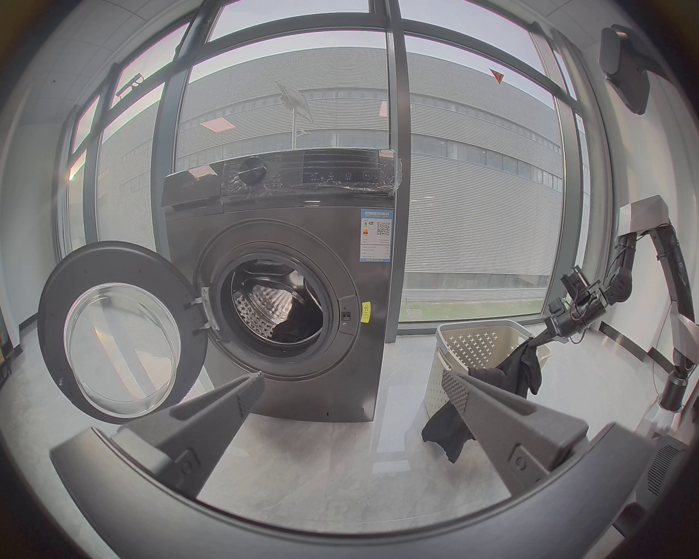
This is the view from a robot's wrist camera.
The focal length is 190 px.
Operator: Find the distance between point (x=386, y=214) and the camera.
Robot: 14.8 inches.
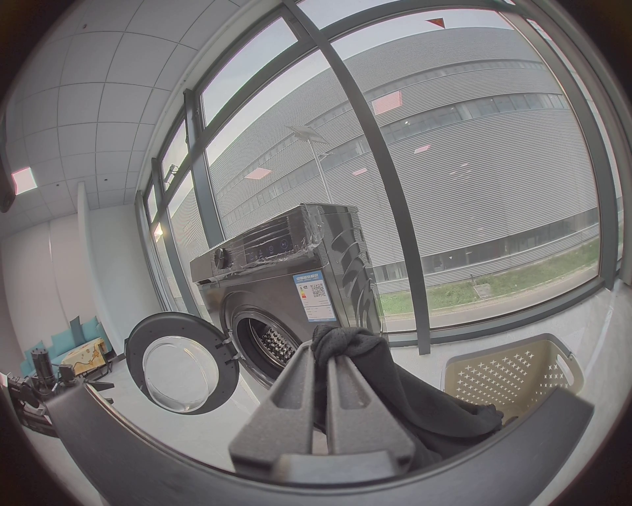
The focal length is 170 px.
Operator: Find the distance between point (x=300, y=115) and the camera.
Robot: 35.6 inches.
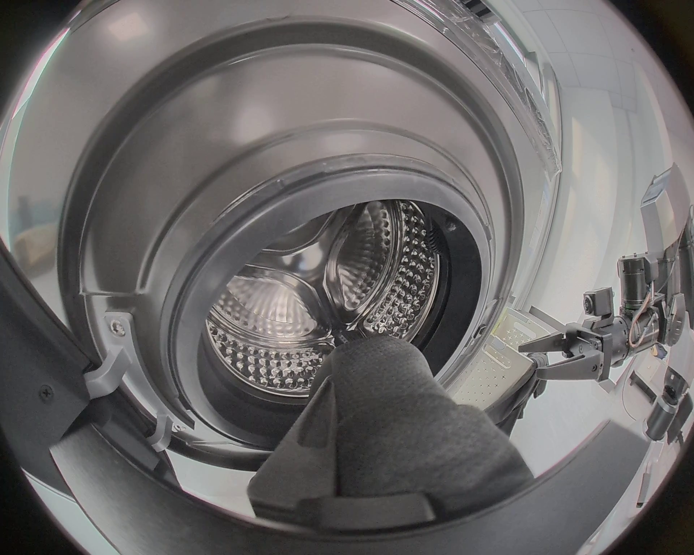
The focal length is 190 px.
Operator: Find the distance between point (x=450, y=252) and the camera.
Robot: 7.9 inches.
